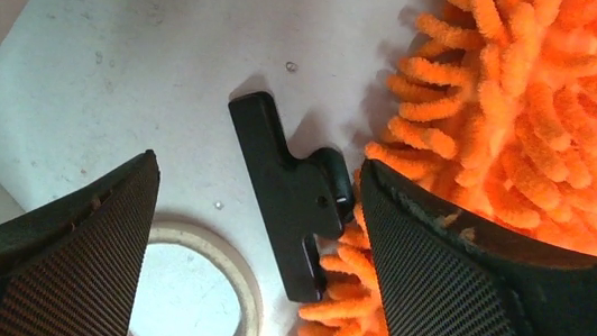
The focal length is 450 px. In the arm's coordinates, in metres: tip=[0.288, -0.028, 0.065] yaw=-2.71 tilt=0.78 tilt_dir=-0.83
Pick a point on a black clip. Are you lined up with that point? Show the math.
Black clip: pixel (287, 189)
Where the gripper would land if it went straight down: (295, 136)
Offset right in the picture ≈ 0.000 m
Offset up in the picture ≈ -0.021 m
Picture right, in the arm's axes = (cos(yaw), sin(yaw)) = (cos(-2.71), sin(-2.71)) = (-0.908, -0.418)
Picture up, in the arm's axes = (-sin(yaw), cos(yaw)) = (0.418, -0.908)
Move = offset right * picture right + offset up * picture up = 0.000 * (-0.908, -0.418) + (-0.021) * (0.418, -0.908) = (-0.009, 0.019) m
New position = tip + move = (0.288, -0.028) + (-0.009, 0.019) = (0.279, -0.009) m
Distance to move = sqrt((-0.009)^2 + 0.019^2) = 0.021 m
Lined up (within 0.02 m)? 0.021 >= 0.02, so no
